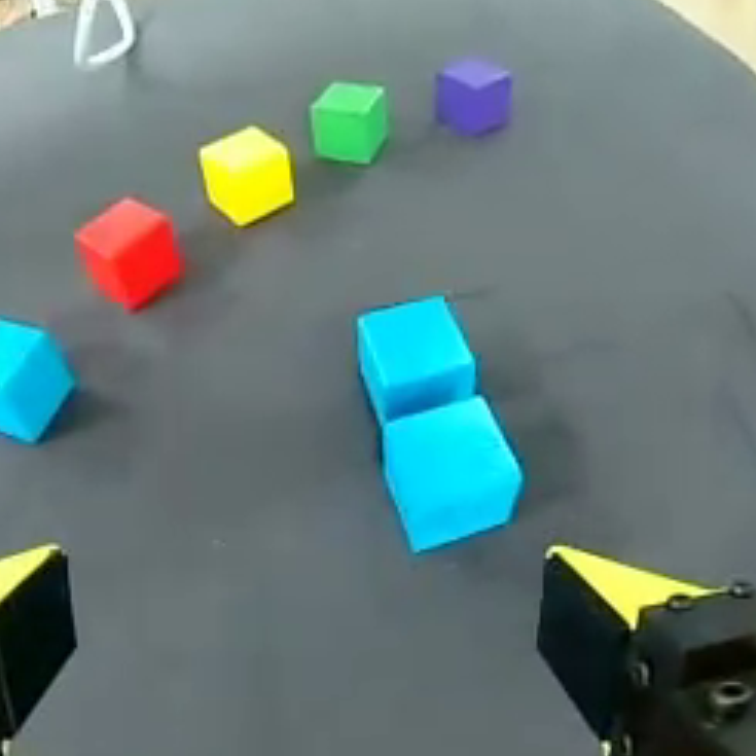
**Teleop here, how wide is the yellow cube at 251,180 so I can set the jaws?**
I'd estimate 42mm.

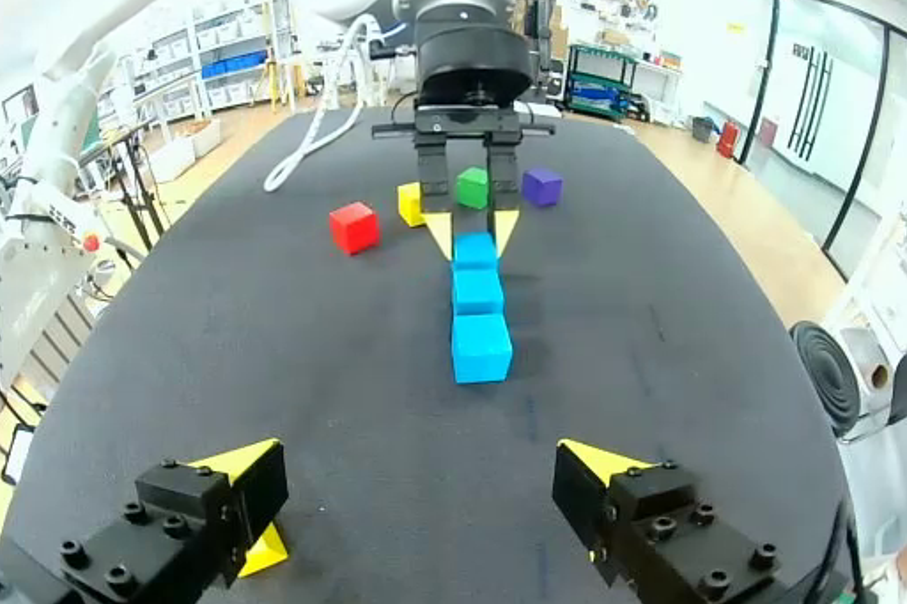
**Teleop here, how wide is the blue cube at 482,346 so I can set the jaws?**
I'd estimate 33mm.

